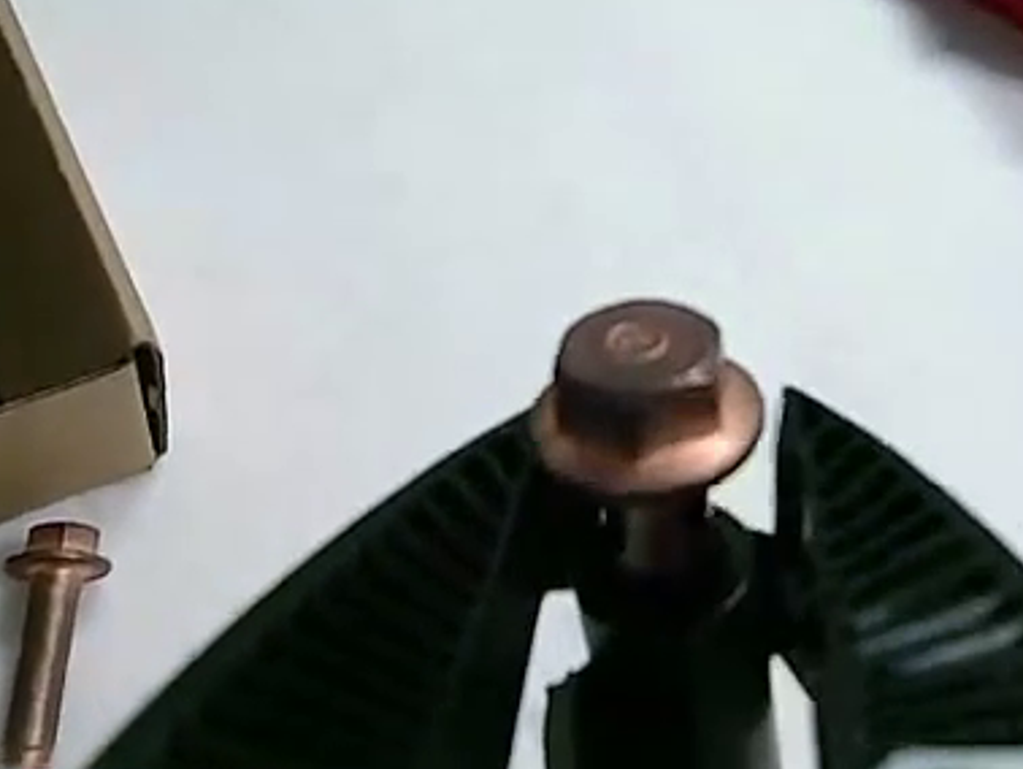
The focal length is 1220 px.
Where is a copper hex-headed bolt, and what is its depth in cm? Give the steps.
Location: (60, 561)
Opposite edges: (55, 743), (58, 524)
Size in pixels = √((58 - 55)² + (743 - 524)²) = 219 px
Real size ≈ 4.5 cm
Distance = focal length × real size / size in pixels = 1220 × 4.5 / 219 = 25.1 cm
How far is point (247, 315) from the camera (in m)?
0.328
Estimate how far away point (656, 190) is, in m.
0.386
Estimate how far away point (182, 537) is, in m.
0.290
